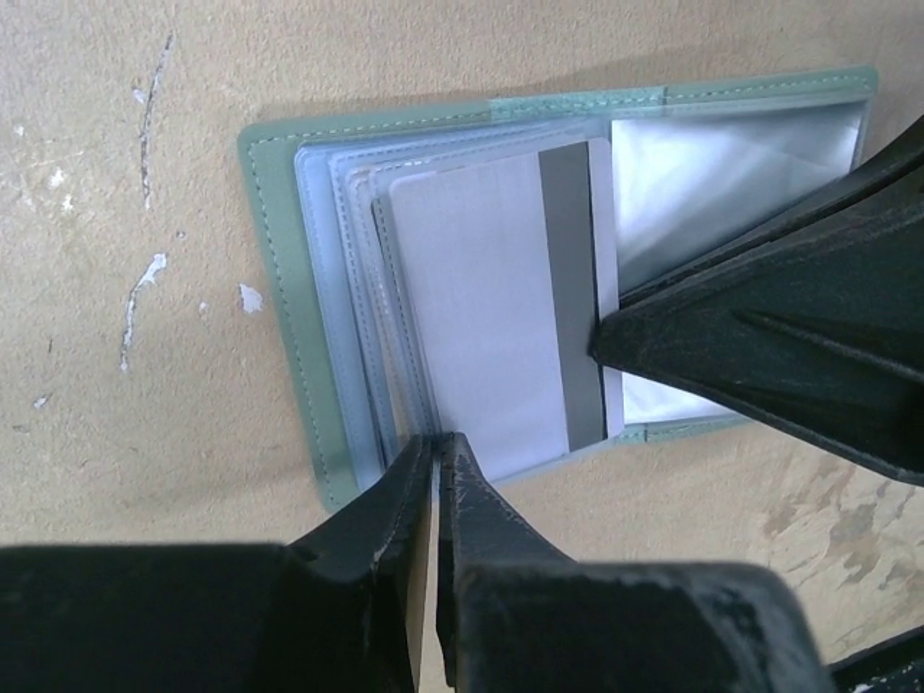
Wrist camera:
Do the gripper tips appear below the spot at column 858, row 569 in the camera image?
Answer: No.
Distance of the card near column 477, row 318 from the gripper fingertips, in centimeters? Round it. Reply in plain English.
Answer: From the fingertips, the distance to the card near column 477, row 318 comes to 4 centimetres.
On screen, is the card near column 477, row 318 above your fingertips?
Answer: Yes.
